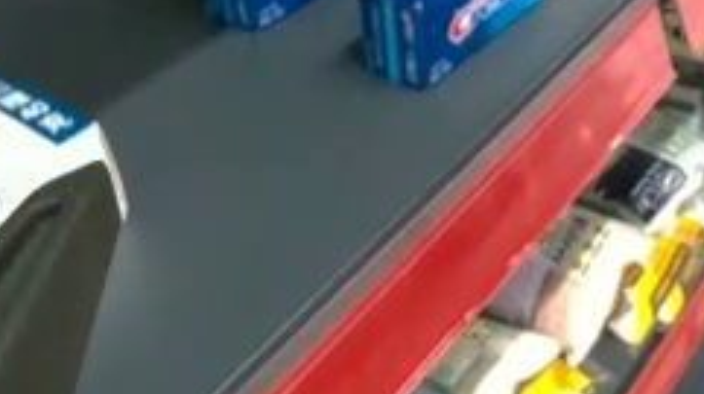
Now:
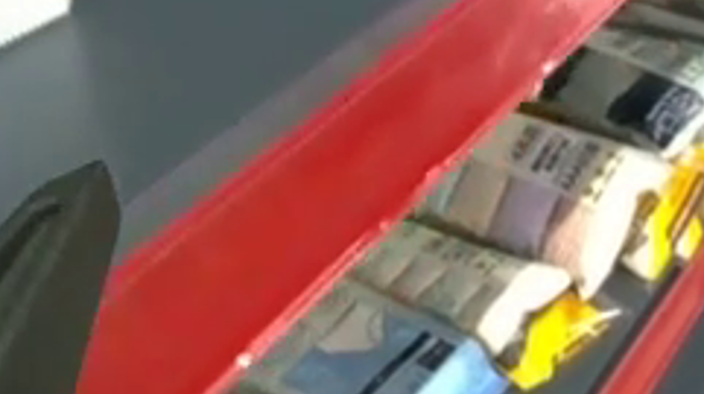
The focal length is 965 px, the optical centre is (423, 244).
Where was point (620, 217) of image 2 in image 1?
[606, 288]
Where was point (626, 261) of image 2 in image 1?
[612, 327]
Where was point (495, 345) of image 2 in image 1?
out of view
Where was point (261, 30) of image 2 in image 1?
[290, 244]
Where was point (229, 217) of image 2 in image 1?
out of view
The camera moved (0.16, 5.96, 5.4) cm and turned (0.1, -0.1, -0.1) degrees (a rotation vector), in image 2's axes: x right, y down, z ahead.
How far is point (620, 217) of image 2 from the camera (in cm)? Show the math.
Match in image 1: (606, 288)
Lens distortion: small
With the camera's turn undone = (606, 288) rotated by (-0.1, 0.1, 0.1) degrees = (608, 290)
Disparity in y = 290 - 217 = 73 px
Pixels from centre = 290 - 244 = 46 px
Depth = (focal length * move down - pixels from centre * move ahead) / disparity = (965 * 5.96 - 46 * 5.4) / 73 = (5751.4 - 248.4) / 73 = 5503 / 73 = 75.4 cm
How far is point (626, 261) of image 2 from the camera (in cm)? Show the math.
Match in image 1: (612, 327)
Lens distortion: small
With the camera's turn undone = (612, 327) rotated by (-0.1, 0.1, 0.1) degrees = (614, 329)
Disparity in y = 329 - 261 = 68 px
Pixels from centre = 329 - 244 = 85 px
Depth = (focal length * move down - pixels from centre * move ahead) / disparity = (965 * 5.96 - 85 * 5.4) / 68 = (5751.4 - 459) / 68 = 5292.4 / 68 = 77.8 cm
